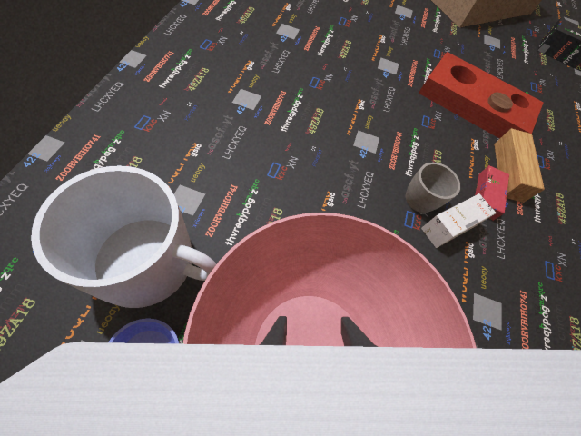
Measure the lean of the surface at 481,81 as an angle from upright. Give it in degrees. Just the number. 90
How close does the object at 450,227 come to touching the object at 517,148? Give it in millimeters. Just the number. 61
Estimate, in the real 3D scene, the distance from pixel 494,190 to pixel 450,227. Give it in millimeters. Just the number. 99
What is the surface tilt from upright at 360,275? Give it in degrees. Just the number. 32
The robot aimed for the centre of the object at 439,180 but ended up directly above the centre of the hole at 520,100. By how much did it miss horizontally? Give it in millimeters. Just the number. 229
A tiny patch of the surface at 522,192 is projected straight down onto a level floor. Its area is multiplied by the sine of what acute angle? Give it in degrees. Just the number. 0
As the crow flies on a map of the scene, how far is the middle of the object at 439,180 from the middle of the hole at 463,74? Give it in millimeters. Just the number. 219
